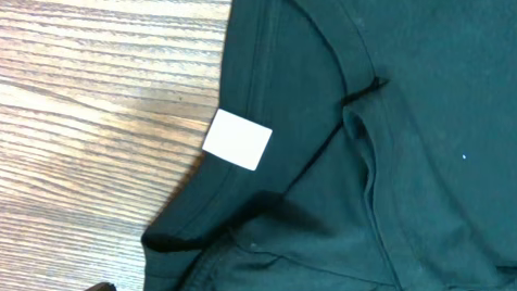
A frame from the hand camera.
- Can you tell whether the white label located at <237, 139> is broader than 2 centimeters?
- Yes.
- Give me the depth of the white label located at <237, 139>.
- 21.6 centimeters.
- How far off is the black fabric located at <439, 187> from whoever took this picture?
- 23.8 centimeters.
